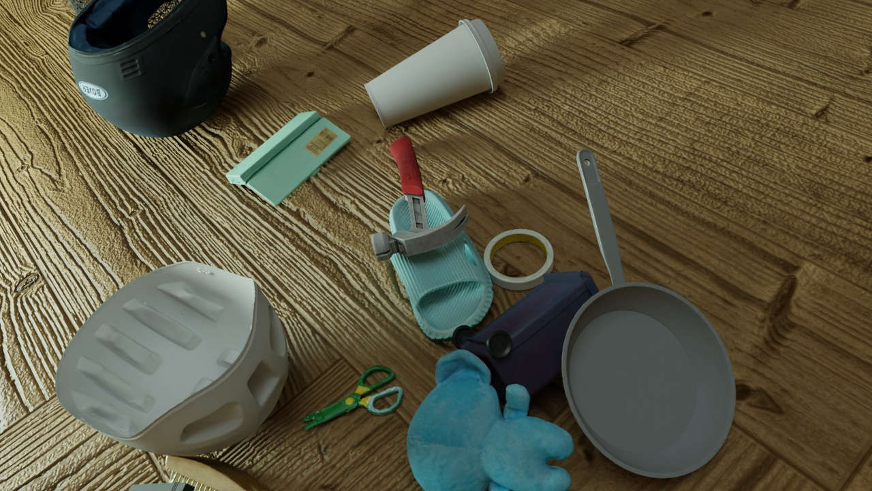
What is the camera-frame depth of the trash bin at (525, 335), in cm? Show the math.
Edge pixels: (460, 348), (588, 272)
True size across the line of sight ≈ 17.0 cm
Apparent size = √((588 − 460)² + (348 − 272)²) = 149 px
Focal length ≈ 630 px
Depth = focal length × true size ÷ apparent size = 630 × 17.0 ÷ 149 = 71.9 cm
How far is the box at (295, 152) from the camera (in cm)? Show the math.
Edge pixels: (251, 189), (332, 122)
True size across the line of sight ≈ 17.8 cm
Apparent size = √((332 − 251)² + (189 − 122)²) = 105 px
Depth = focal length × true size ÷ apparent size = 630 × 17.8 ÷ 105 = 106.8 cm
